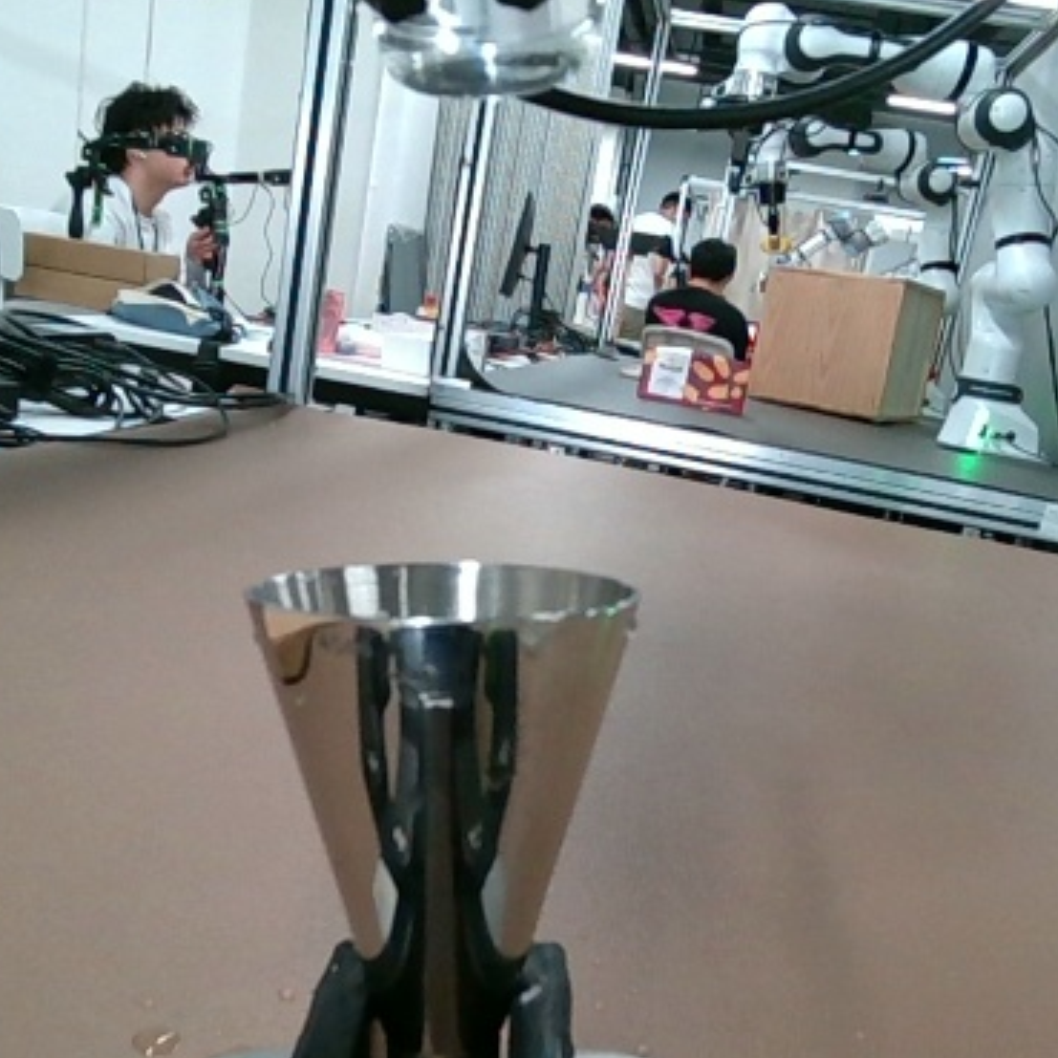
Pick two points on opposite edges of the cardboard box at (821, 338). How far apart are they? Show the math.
Physical size ≈ 41.4 cm
Opposite edges: (762, 328), (931, 358)
Size in the image = √((931 − 762)² + (358 − 328)²) = 172 px
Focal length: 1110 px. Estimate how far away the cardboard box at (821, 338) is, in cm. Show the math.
Distance from the camera = focal length × physical size ÷ size in the image = 1110 × 41.4 ÷ 172 = 267.2 cm
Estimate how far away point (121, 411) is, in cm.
104.0
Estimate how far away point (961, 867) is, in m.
0.39
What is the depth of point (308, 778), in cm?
12.4
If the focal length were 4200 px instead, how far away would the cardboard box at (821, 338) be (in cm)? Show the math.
Distance from the camera = focal length × physical size ÷ size in the image = 4200 × 41.4 ÷ 172 = 1010.9 cm
